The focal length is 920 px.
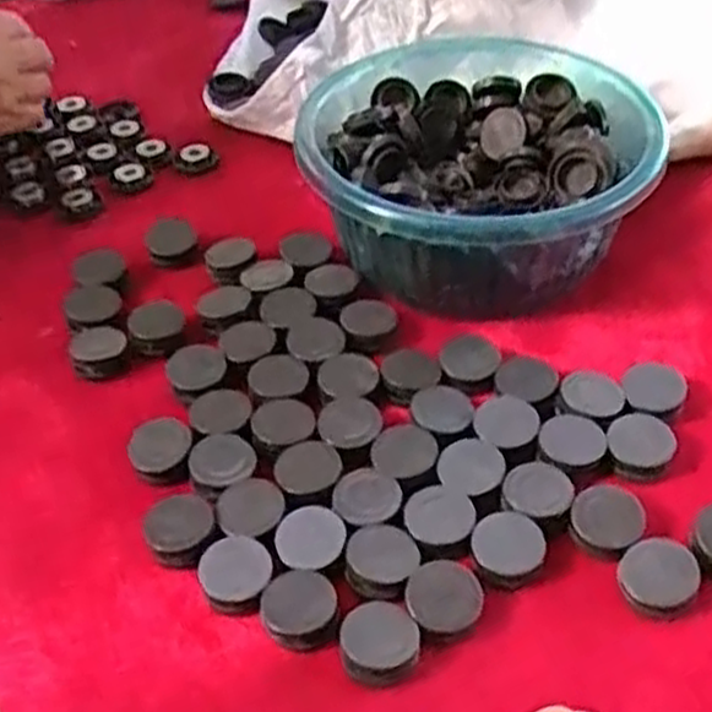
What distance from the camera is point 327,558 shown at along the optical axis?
41.1 centimetres

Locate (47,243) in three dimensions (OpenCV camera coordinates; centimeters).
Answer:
(-20.7, -7.6, 62.0)

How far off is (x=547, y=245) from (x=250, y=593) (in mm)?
240

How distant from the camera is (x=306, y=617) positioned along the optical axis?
15.41 inches

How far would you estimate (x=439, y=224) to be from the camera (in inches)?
19.21

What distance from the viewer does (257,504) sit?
1.418ft

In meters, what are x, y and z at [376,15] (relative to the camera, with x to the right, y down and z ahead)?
(0.014, -0.232, 0.635)

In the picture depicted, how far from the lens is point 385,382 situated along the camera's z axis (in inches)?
19.33

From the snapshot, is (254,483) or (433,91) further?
(433,91)

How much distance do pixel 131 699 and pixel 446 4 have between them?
0.492 metres

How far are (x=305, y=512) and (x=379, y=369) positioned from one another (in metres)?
0.102

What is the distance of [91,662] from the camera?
392mm

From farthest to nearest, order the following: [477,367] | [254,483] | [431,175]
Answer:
[431,175], [477,367], [254,483]

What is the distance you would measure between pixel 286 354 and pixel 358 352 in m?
0.040

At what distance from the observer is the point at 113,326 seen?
530 millimetres

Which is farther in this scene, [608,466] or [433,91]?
[433,91]

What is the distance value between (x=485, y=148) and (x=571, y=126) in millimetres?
56

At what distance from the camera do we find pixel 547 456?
1.488 ft

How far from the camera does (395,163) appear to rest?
55.8 cm

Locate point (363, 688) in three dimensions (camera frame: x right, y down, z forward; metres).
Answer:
(0.003, 0.137, 0.378)

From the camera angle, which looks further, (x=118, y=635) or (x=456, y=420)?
(x=456, y=420)

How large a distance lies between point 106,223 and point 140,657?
331 mm

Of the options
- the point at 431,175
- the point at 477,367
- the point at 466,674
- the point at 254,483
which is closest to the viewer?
the point at 466,674
